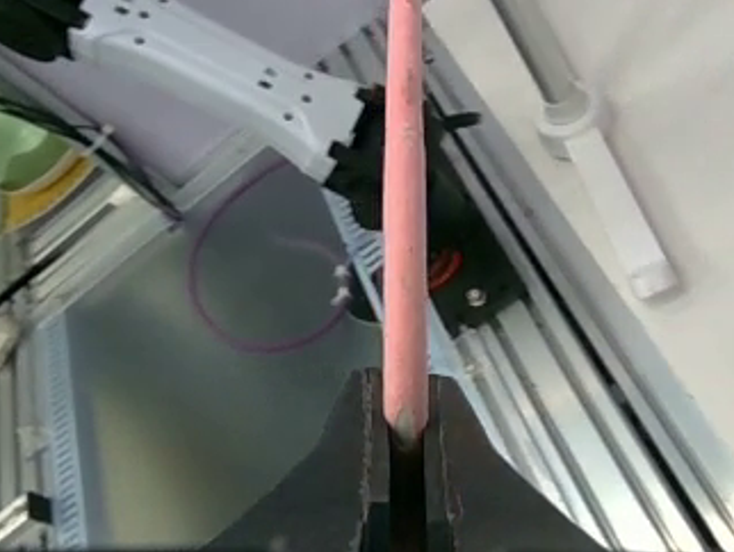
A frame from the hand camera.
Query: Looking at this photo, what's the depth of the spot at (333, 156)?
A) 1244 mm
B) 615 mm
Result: B) 615 mm
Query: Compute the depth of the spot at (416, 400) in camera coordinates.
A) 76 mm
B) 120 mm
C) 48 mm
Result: B) 120 mm
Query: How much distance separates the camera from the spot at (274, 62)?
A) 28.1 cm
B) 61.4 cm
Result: B) 61.4 cm
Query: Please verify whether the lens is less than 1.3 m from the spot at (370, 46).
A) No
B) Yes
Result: B) Yes
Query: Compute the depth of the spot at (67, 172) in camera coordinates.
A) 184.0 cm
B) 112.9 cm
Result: B) 112.9 cm
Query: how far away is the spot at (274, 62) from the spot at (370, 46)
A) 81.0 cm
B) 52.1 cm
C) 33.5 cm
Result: C) 33.5 cm
